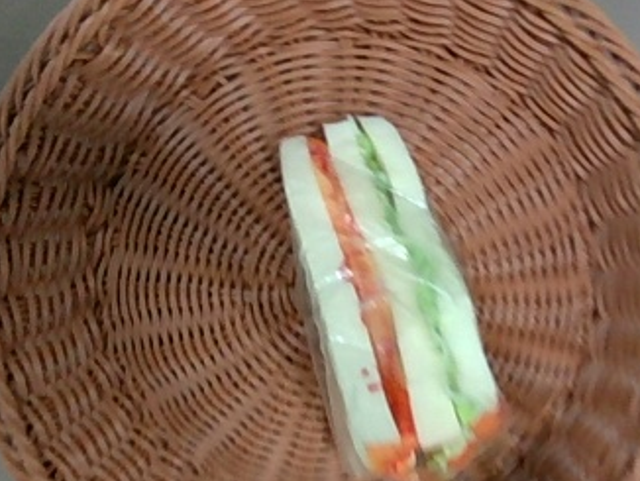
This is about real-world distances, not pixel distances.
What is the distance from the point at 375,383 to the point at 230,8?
168mm

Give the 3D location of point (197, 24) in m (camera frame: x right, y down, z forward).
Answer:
(-0.048, -0.086, 0.313)

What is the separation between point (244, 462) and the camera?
0.344 meters

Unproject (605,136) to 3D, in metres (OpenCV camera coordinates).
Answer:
(0.111, -0.041, 0.285)

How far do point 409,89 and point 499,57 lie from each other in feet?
0.131

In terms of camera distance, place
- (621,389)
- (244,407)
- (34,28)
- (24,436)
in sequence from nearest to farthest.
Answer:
(621,389)
(24,436)
(244,407)
(34,28)

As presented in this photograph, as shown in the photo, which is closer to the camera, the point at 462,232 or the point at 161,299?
the point at 462,232

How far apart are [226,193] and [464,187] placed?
0.102 meters

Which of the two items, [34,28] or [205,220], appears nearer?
[205,220]

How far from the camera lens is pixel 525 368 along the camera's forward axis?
32.0 cm

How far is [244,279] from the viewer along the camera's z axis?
0.337 m

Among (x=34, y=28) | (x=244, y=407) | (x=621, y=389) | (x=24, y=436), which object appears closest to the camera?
(x=621, y=389)

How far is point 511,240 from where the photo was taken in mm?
316

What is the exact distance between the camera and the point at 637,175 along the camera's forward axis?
280 millimetres

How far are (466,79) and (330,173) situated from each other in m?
0.079

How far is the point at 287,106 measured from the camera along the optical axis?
1.078ft

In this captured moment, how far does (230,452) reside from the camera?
13.58 inches

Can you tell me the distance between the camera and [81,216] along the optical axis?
34.2 cm

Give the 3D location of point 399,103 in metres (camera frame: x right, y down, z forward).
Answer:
(0.034, -0.058, 0.321)

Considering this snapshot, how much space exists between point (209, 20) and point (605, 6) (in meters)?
0.167

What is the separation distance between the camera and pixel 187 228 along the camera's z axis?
341 millimetres

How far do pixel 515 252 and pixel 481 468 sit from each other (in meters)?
0.097

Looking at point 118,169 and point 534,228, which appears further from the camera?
point 118,169
